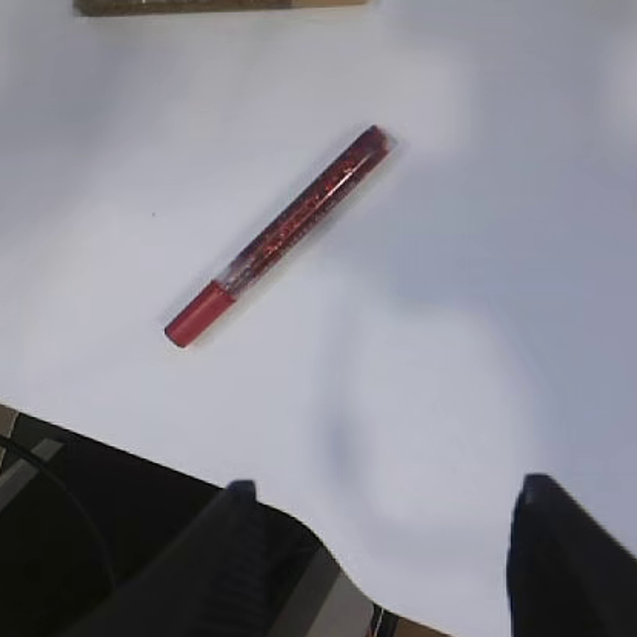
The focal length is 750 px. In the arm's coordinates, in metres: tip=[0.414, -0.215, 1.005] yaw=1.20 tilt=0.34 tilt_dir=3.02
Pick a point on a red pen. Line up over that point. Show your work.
Red pen: at (371, 146)
Spot straight below the gripper: (414, 347)
Offset right in the image ≈ -0.019 m
Offset up in the image ≈ 0.087 m
Image right, in the arm's axes = (cos(yaw), sin(yaw)) = (cos(1.20), sin(1.20)) = (0.362, 0.932)
Image up, in the arm's axes = (-sin(yaw), cos(yaw)) = (-0.932, 0.362)
Move = offset right × image right + offset up × image up = -0.019 × (0.362, 0.932) + 0.087 × (-0.932, 0.362) = (-0.088, 0.014) m
New position = tip + move = (0.414, -0.215) + (-0.088, 0.014) = (0.326, -0.201) m
Distance to move = √((-0.088)² + 0.014²) = 0.089 m
Lined up before moving (within 0.02 m)? 0.089 ≥ 0.02, so no
